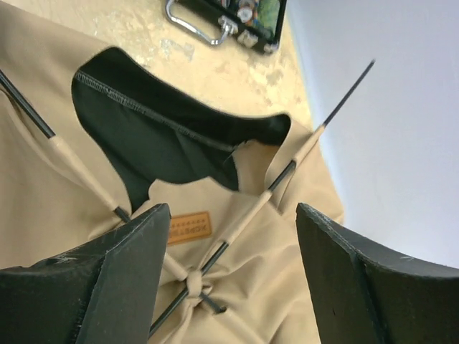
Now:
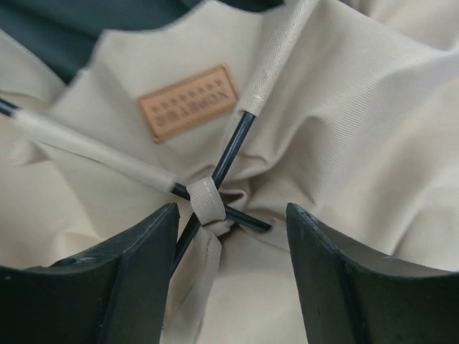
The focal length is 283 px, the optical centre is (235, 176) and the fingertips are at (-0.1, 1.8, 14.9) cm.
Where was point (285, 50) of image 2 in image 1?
[249, 219]
